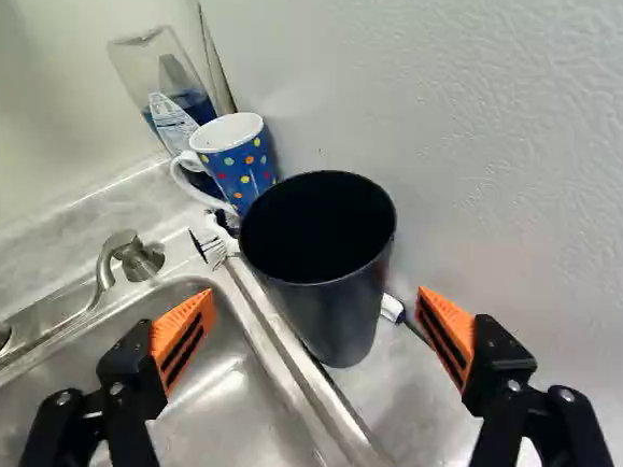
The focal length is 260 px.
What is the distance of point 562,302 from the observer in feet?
0.389

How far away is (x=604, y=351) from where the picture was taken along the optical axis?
0.112 meters

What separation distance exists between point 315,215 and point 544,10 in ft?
0.476

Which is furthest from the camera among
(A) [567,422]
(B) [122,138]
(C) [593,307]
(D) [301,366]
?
(B) [122,138]

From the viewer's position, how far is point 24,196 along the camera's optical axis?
0.332 metres

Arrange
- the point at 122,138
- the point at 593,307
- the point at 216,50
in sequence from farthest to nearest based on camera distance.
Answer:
the point at 122,138
the point at 216,50
the point at 593,307

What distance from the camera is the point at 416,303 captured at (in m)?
0.180

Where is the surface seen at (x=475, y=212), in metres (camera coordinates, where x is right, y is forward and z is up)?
(0.086, 0.134, 0.011)

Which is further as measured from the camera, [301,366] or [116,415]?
[301,366]

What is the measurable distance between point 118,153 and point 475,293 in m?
0.466

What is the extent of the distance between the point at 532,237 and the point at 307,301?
109 millimetres

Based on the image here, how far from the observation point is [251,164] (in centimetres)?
29.7

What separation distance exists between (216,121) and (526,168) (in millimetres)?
322

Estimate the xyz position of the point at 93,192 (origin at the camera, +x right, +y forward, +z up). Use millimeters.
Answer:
(-310, 362, 59)

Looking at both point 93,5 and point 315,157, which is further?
point 93,5

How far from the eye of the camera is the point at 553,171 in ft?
0.314

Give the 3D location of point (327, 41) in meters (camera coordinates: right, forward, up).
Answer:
(0.010, 0.160, 0.120)

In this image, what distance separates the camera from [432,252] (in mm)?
180

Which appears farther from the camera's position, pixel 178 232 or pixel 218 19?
pixel 178 232

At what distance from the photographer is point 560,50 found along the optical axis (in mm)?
77

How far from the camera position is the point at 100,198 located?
1.205 ft

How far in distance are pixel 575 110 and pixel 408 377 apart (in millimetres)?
224

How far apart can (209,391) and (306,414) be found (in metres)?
0.316
